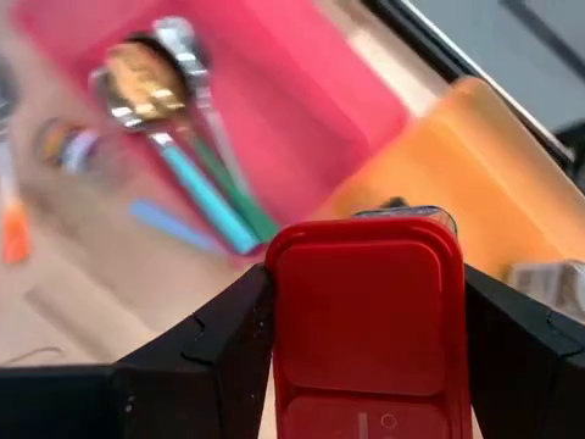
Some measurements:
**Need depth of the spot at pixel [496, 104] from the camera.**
About 14.9 in

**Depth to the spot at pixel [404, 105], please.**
About 15.1 in

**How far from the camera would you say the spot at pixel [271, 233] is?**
About 13.6 in

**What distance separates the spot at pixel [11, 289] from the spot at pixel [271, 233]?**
About 8.1 in

